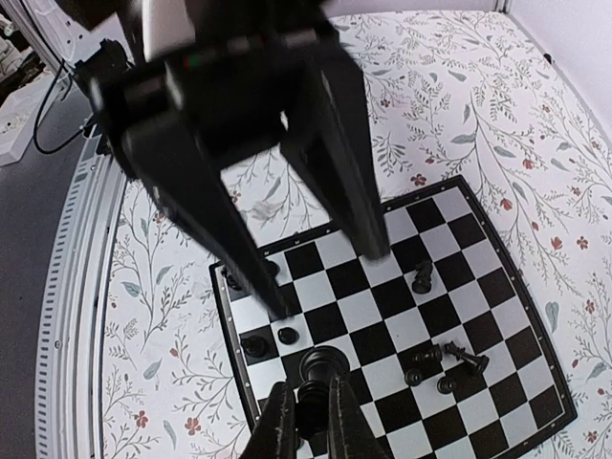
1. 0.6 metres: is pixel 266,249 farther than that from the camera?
Nope.
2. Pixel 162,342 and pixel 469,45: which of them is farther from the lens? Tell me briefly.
Of pixel 162,342 and pixel 469,45, the more remote from the camera is pixel 469,45.
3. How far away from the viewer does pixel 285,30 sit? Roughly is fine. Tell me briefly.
The camera is separated from pixel 285,30 by 0.11 metres.
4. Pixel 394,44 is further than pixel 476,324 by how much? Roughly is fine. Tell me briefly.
Along the optical axis, pixel 394,44 is offset behind pixel 476,324 by 0.21 metres.
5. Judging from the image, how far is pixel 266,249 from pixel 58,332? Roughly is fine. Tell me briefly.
As the crow flies, pixel 266,249 to pixel 58,332 is 0.31 metres.
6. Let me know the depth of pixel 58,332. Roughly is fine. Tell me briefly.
Pixel 58,332 lies at roughly 0.32 metres from the camera.
